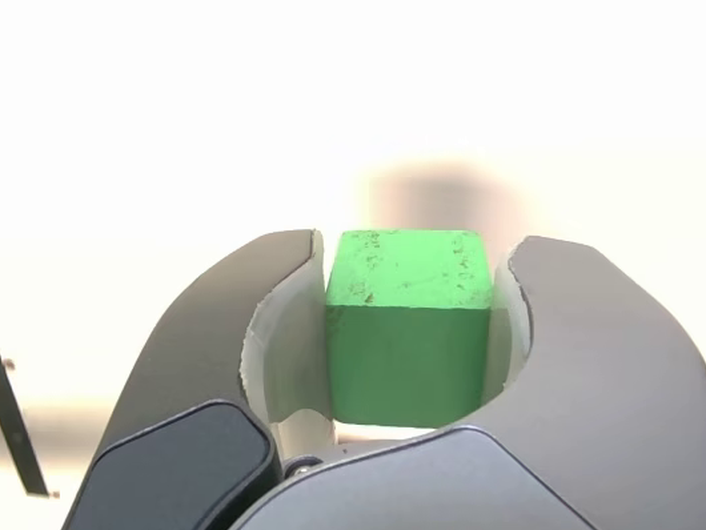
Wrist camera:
Pixel x=295, y=89 is at a depth of 23cm.
Looking at pixel x=109, y=277 and pixel x=373, y=152, the one further back is pixel x=109, y=277.
Compared with pixel x=397, y=521, pixel x=40, y=289 is farther from the lens by 24cm.
Pixel x=642, y=52 is at a depth of 22cm.
